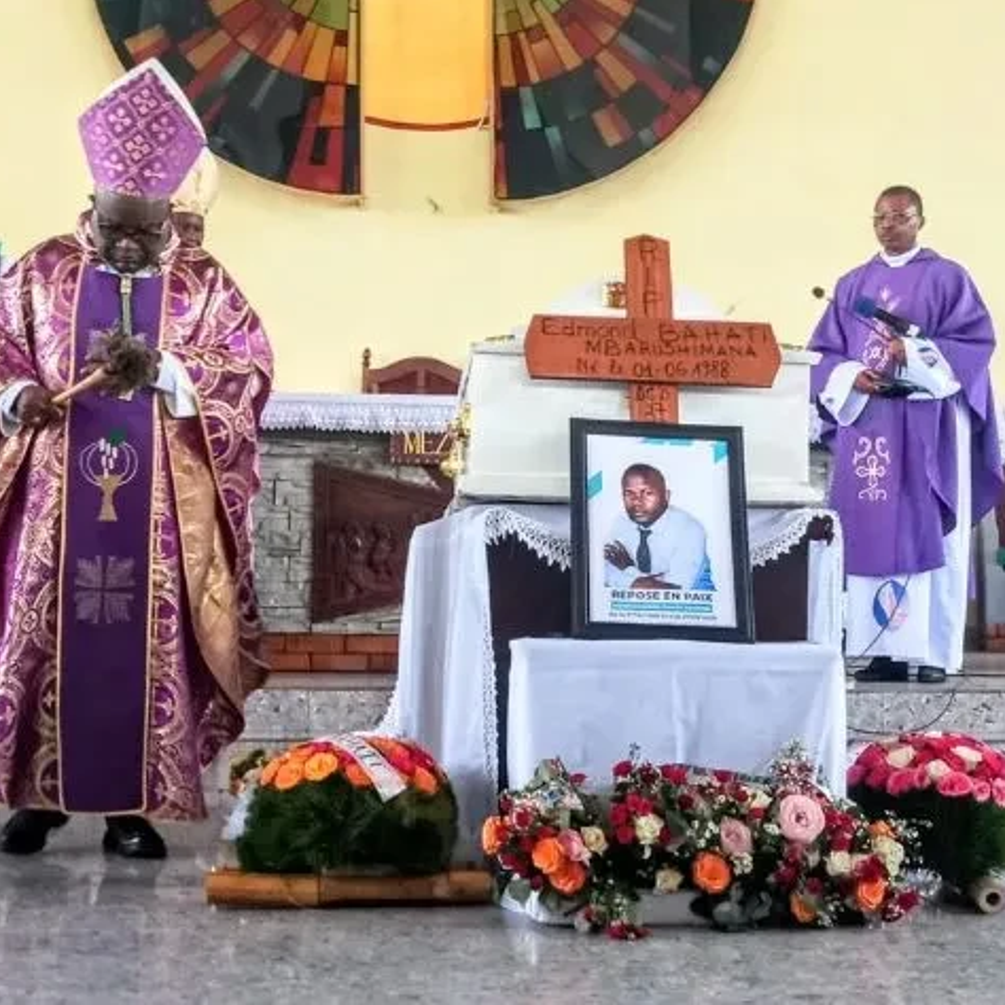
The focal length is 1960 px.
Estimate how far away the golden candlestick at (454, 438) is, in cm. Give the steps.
Edges: (467, 405), (448, 479)
True size: about 16.8 cm
Size in pixels = sqrt((467 - 448)^2 + (479 - 405)^2) = 76 px
Distance from the camera = focal length * true size / size in pixels = 1960 * 16.8 / 76 = 433.3 cm
